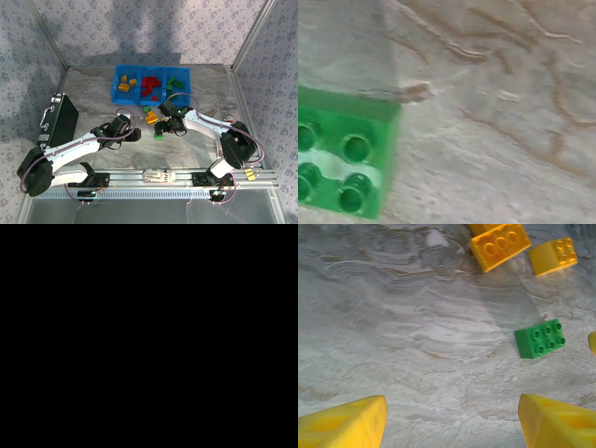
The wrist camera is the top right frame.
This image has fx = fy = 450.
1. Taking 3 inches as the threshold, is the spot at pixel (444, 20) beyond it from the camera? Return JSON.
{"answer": true}
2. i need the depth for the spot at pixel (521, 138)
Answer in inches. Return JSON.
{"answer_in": 5.7}
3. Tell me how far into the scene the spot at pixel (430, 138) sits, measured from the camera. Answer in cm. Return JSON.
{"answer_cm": 14.8}
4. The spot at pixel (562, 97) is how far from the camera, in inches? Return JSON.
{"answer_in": 5.5}
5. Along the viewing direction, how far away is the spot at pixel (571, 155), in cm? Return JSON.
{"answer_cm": 14.5}
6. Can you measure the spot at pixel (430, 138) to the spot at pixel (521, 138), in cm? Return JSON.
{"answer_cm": 2.8}
